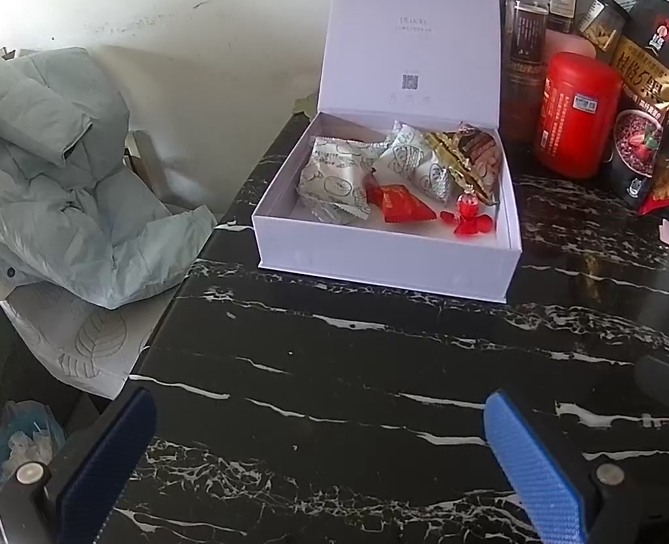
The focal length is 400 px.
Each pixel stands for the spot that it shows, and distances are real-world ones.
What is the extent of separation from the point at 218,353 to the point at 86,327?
0.504 m

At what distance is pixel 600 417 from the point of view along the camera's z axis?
0.243 metres

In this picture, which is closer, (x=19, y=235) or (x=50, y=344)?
(x=19, y=235)

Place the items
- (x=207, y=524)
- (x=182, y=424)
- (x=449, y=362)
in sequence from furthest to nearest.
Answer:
1. (x=449, y=362)
2. (x=182, y=424)
3. (x=207, y=524)

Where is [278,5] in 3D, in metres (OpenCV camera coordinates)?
(-0.095, -0.468, 0.588)

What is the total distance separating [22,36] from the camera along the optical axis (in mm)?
664

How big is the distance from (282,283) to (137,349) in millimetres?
436

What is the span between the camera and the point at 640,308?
309 mm

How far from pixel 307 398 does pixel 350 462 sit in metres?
0.057

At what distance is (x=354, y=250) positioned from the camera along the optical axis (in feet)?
1.069

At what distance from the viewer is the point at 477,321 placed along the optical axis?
0.316m

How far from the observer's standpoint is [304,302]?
0.339 metres

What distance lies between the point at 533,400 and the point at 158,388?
287mm

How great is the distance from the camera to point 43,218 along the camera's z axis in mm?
546

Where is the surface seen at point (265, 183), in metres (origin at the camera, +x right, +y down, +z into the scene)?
(-0.082, -0.106, 0.469)

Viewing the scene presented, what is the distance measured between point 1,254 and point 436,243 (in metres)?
0.703

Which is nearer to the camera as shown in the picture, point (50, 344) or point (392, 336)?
point (392, 336)

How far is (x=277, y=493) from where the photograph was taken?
0.747 feet

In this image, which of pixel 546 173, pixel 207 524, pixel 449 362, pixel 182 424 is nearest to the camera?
pixel 207 524

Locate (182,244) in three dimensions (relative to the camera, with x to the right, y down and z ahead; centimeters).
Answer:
(-29.5, -5.3, 74.1)

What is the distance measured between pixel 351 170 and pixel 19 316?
2.127 ft

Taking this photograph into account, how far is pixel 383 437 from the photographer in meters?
0.254

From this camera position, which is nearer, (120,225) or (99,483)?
(99,483)
